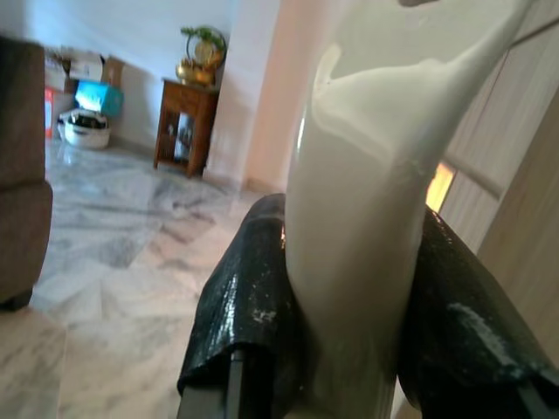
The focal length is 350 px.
<question>Distance from the surface at (311, 380) to the surface at (391, 346)? Report lengths in inches. Format: JSON</question>
<answer>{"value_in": 0.6}</answer>
<question>how far away is the surface at (329, 329) from the camera in this shot
Report lengths in inches. Format: JSON</question>
<answer>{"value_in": 2.3}</answer>
<question>In this image, which is closer: the surface at (311, 380) or the surface at (534, 104)? Format: JSON</question>
<answer>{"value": "surface at (311, 380)"}</answer>
<question>which of the surface at (540, 108) and the surface at (320, 348) does the camera see from farther away
Format: JSON</question>
<answer>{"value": "surface at (540, 108)"}</answer>
<question>Along the viewing direction, how far away is the surface at (391, 346)? Report lengths in inches. Format: JSON</question>
<answer>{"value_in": 2.4}</answer>
<question>Quick check: how far is the surface at (329, 329) from the surface at (540, 108)? Report lengths in inches. Format: JSON</question>
<answer>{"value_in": 36.9}</answer>
